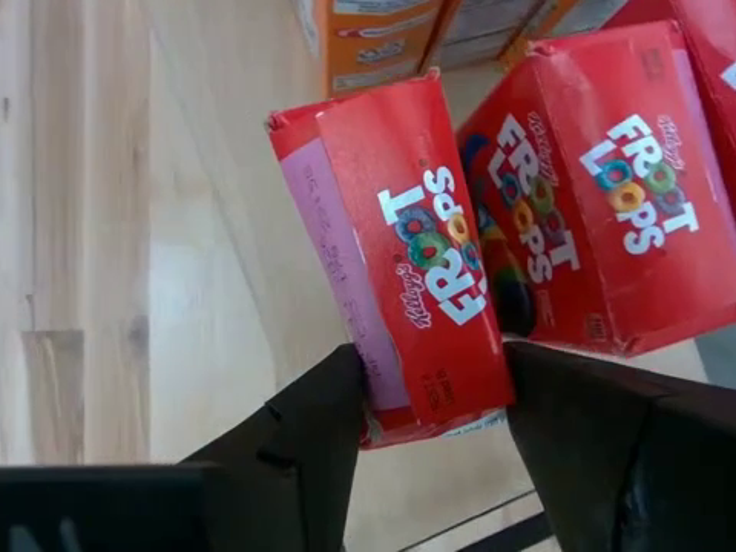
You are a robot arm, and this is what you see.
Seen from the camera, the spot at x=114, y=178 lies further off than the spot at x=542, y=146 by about 0.26m.
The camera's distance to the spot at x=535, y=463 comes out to 0.09m.
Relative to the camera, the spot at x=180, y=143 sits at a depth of 0.37m.
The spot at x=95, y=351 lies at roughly 0.35m from the camera.
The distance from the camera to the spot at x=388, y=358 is 0.10m.
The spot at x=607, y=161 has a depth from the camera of 0.10m.
